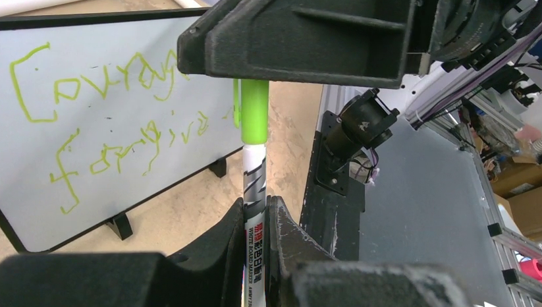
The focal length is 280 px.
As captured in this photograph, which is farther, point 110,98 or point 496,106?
point 496,106

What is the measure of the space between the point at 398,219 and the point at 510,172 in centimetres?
216.0

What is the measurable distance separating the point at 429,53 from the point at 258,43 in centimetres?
7.9

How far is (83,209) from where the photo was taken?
272mm

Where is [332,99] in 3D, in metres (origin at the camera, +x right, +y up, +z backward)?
(0.147, 0.130, -0.676)

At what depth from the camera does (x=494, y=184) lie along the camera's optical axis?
6.958ft

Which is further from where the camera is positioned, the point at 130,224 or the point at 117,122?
the point at 130,224

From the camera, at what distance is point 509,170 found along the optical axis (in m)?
2.085

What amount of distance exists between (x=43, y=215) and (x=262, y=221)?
23.0 centimetres

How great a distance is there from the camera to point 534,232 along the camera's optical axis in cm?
189.3

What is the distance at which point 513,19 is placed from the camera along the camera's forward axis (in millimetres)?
201

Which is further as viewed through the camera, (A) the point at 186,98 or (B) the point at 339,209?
(B) the point at 339,209

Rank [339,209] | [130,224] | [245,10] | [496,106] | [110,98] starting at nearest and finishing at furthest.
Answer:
[245,10] < [110,98] < [130,224] < [339,209] < [496,106]

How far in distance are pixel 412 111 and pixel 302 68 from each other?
0.795 meters

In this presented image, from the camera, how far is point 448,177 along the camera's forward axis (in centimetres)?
73.3

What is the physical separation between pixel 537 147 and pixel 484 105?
1.336 meters

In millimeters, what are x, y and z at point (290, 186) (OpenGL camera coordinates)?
(32, -55, -476)

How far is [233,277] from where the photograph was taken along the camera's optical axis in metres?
0.063

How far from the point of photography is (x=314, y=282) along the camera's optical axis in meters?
0.032

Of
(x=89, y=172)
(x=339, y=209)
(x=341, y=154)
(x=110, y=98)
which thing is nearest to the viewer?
(x=110, y=98)

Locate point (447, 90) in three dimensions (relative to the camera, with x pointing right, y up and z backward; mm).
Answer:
(456, 162, -716)

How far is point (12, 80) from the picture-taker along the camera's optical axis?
0.173 metres

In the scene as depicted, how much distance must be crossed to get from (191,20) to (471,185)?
2.773 ft
